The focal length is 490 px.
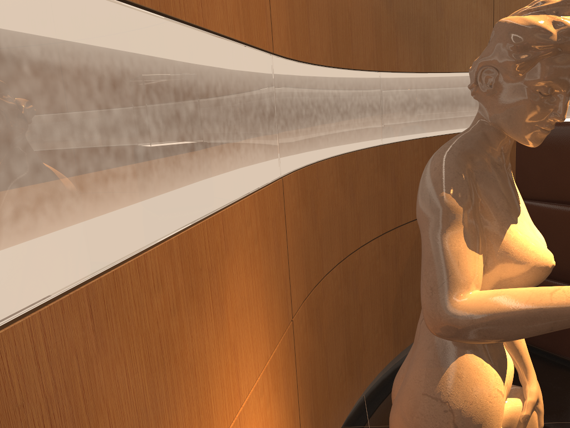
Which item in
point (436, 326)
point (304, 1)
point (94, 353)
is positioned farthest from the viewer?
point (304, 1)

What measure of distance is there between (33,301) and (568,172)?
9.97ft

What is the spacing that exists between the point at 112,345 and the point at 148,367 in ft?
0.39

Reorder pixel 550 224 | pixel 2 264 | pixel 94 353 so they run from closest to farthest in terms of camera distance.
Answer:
pixel 2 264
pixel 94 353
pixel 550 224

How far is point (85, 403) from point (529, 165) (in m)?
3.06

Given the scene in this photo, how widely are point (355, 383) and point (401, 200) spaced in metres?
1.11

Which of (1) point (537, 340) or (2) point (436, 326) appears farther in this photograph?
(1) point (537, 340)

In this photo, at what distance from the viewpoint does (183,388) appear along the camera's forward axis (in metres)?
0.96

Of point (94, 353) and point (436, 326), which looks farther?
point (436, 326)

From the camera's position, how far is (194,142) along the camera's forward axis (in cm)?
103

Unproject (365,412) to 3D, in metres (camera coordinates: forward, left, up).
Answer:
(2.76, -0.45, -1.11)

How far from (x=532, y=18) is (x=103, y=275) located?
84 centimetres

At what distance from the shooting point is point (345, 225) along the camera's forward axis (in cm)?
246

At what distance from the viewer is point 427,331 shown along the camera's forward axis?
99cm

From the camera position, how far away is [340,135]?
2368mm

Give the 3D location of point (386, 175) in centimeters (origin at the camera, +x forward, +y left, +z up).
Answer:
(287, -59, 22)

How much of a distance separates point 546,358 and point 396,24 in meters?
2.30

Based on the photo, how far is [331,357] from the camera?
2.32 metres

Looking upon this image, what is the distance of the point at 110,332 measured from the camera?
28.9 inches

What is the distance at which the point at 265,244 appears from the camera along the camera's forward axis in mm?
1478

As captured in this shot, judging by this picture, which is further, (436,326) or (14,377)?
(436,326)

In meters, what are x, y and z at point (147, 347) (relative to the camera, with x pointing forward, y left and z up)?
(0.83, 0.23, -0.22)

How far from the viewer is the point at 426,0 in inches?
120
